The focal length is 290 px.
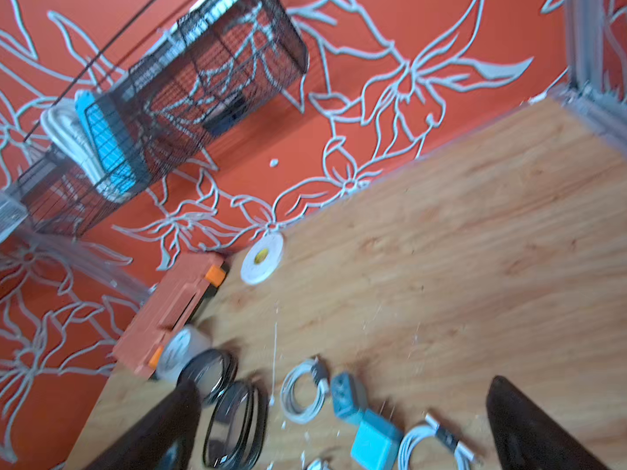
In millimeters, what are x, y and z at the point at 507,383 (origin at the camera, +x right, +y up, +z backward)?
(59, -42, -85)

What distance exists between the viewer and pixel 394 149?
61.1cm

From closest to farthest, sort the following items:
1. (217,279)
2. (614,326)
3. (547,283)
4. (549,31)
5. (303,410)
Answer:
(614,326) → (547,283) → (303,410) → (549,31) → (217,279)

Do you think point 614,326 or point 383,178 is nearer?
point 614,326

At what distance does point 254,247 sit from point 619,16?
73.6cm

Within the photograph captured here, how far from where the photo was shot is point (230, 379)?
0.52 meters

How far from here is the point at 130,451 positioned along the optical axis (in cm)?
7.3

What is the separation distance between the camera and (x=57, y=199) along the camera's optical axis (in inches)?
29.74

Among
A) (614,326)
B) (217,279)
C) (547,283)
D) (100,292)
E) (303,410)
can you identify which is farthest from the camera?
(100,292)

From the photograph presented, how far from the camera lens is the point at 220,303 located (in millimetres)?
700

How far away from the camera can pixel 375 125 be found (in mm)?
582

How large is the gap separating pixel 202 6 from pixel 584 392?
0.64 m

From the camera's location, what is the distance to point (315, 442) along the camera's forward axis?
37.3 cm

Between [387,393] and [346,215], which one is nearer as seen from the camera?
[387,393]

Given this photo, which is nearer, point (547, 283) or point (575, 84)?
point (547, 283)

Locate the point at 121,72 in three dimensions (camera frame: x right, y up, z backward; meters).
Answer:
(-0.334, 0.268, -0.552)

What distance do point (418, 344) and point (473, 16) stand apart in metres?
0.49

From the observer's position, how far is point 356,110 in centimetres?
56.7

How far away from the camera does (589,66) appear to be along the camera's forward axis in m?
0.43

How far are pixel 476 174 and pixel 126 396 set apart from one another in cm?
83.0

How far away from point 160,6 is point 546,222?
2.097 ft

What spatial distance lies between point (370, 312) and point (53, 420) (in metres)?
0.79

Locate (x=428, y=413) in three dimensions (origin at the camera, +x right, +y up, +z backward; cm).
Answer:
(12.6, -18.0, -31.1)
